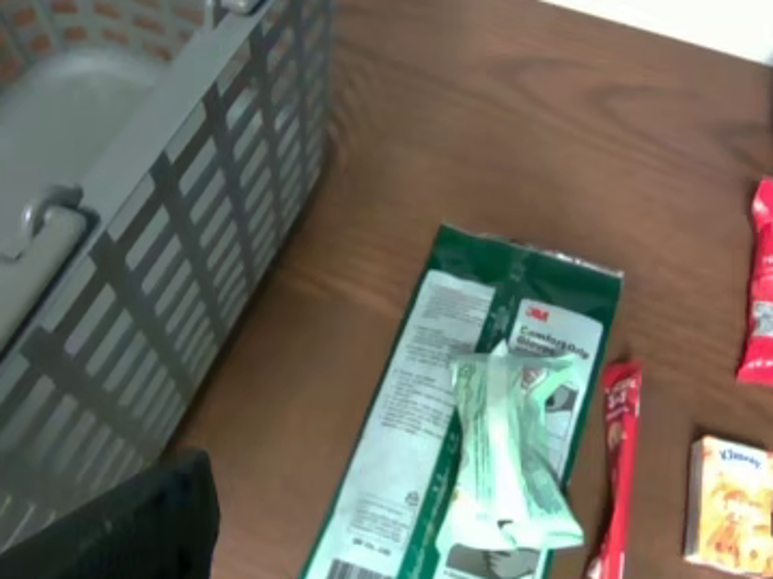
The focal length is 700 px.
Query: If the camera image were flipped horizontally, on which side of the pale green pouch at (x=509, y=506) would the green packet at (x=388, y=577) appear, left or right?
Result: right
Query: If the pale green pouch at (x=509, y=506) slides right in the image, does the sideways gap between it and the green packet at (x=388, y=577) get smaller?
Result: no
